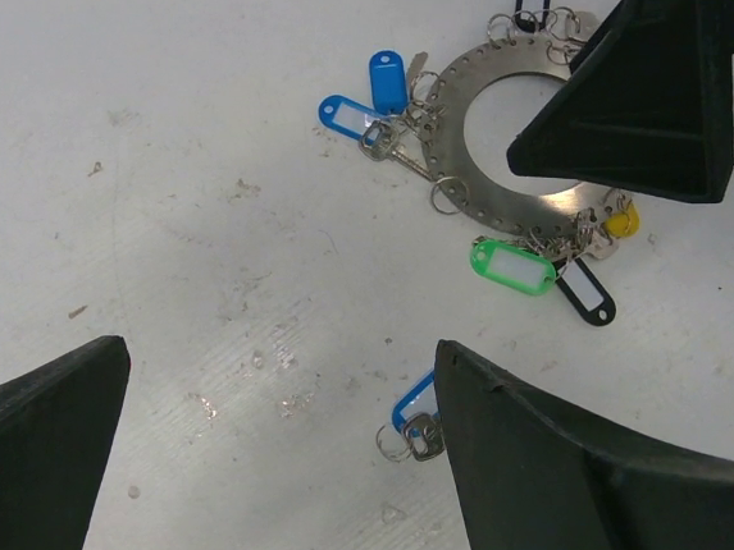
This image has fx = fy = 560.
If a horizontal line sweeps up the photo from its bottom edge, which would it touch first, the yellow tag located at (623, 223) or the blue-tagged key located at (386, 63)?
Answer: the yellow tag
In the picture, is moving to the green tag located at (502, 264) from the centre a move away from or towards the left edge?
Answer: away from
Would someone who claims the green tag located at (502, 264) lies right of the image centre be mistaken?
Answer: no
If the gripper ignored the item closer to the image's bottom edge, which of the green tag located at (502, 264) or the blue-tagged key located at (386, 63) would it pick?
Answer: the blue-tagged key
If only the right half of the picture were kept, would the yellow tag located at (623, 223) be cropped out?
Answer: no
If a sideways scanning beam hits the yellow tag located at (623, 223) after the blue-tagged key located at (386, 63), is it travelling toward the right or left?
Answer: right
